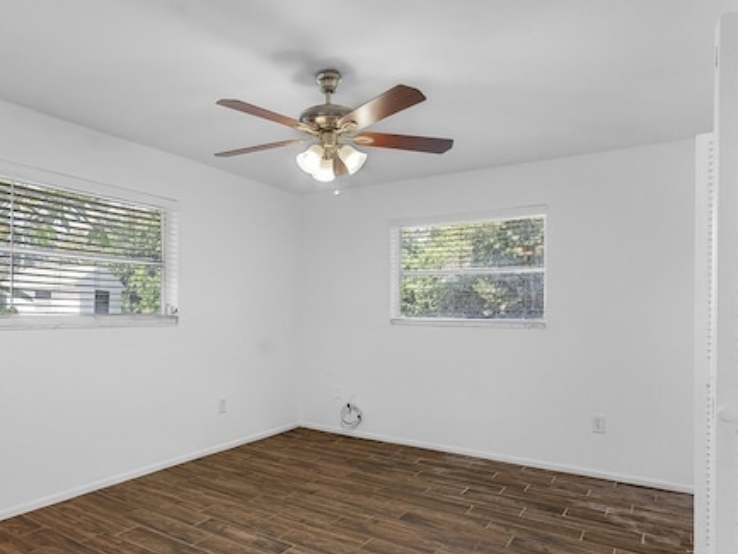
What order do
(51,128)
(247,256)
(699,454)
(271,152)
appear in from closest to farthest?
1. (699,454)
2. (51,128)
3. (271,152)
4. (247,256)

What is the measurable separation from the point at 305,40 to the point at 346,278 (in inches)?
120

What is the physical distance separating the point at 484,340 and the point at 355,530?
211 centimetres

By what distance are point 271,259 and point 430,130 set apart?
218 centimetres

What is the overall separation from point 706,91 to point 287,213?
3.46 meters

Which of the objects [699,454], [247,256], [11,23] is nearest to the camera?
[11,23]

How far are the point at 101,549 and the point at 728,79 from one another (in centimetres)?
314

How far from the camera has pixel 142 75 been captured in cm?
264

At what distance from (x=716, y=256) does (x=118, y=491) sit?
349cm

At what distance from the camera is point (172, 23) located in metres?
2.18

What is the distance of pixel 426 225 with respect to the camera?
16.0 feet

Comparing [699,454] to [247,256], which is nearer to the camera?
[699,454]

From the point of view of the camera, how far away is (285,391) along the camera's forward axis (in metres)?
5.17

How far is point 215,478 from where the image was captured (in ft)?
12.0

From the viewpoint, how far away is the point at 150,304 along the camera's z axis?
3.92 metres

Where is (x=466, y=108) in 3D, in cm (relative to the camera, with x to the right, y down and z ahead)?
(56, -98, 318)

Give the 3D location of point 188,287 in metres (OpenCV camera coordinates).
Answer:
(-1.46, 0.08, 4.12)

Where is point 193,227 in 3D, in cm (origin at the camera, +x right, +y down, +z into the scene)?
(-143, -40, 418)

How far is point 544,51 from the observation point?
8.30 feet

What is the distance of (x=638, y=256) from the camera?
3.97 metres

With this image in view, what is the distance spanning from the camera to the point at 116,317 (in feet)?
11.9

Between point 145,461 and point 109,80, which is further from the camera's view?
point 145,461

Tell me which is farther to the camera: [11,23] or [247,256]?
[247,256]
